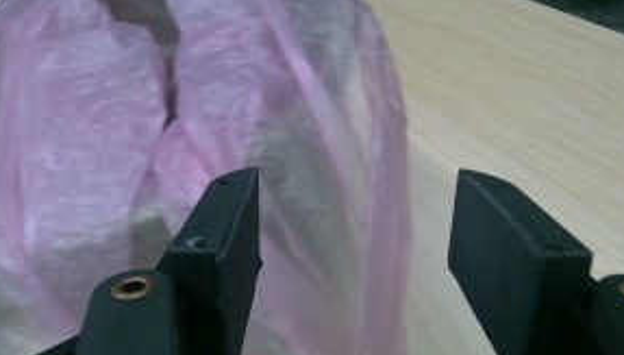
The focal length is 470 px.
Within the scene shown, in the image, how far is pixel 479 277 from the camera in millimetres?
89

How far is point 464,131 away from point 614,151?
11.5 centimetres

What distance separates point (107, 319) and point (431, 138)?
38.0cm

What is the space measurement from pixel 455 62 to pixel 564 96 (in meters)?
0.108

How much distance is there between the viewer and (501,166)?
380 mm

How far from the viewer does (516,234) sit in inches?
2.99

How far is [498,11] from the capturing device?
0.520 m

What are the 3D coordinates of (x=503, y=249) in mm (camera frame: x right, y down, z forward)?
(32, 12, 80)

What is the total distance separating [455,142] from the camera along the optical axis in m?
0.406

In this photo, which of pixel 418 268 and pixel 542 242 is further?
pixel 418 268

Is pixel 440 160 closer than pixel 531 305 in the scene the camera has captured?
No

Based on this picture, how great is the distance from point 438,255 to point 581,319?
278 millimetres

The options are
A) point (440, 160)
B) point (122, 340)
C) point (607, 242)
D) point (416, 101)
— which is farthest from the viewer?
point (416, 101)

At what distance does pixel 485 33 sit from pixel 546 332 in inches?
19.08

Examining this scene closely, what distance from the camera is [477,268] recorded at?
9.0cm

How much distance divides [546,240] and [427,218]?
29.4cm

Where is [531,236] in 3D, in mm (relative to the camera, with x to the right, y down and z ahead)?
(34, 9, 73)

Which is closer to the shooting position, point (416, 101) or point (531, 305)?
point (531, 305)

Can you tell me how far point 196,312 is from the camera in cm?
7.3

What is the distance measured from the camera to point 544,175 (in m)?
0.367

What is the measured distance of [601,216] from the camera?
0.335 metres

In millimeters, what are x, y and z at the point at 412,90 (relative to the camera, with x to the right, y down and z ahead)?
(98, -85, 460)

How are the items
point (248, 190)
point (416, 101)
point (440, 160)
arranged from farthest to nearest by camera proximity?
point (416, 101) → point (440, 160) → point (248, 190)
